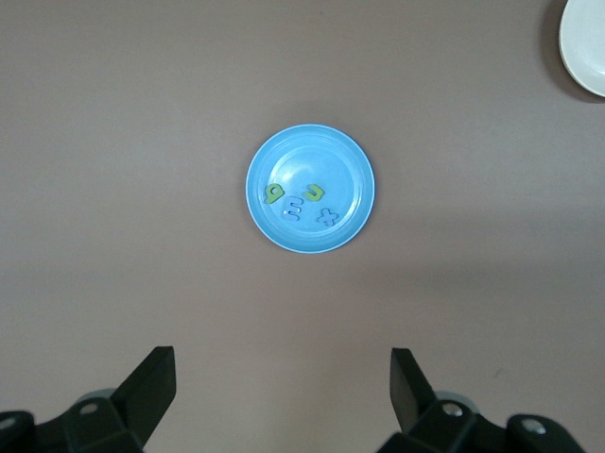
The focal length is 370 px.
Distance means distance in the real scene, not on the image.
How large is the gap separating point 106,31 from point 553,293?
83.5 cm

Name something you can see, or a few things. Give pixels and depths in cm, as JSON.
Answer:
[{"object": "blue plate", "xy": [310, 188], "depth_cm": 58.4}]

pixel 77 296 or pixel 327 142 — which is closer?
pixel 327 142

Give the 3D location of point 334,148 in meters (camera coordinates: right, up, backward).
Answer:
(0.044, 0.128, -0.570)

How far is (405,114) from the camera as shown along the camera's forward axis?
572 millimetres

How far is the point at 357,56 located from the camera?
56.3 cm

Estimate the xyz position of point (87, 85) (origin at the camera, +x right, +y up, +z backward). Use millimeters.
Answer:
(-351, 234, -584)

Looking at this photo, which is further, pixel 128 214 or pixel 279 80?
pixel 128 214

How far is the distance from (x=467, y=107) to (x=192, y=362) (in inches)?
24.53

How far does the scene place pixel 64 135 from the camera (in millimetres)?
595

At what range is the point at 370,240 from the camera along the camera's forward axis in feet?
1.966

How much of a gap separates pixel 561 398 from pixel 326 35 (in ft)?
2.354

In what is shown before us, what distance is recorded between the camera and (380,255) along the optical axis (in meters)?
0.602

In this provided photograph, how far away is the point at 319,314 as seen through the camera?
2.029 feet

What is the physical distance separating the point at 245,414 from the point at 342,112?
21.43 inches

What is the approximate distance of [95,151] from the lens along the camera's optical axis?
1.959ft

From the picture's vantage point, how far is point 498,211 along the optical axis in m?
0.586
